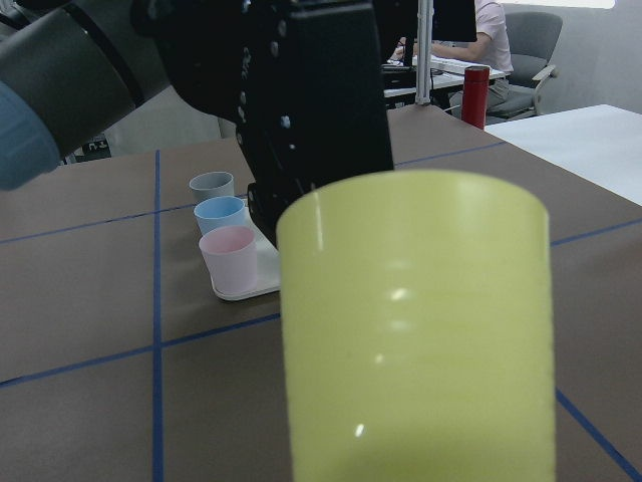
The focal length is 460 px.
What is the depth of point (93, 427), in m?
0.485
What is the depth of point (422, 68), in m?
1.342
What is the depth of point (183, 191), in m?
0.997
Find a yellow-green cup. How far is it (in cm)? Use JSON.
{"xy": [417, 326], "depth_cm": 11.5}
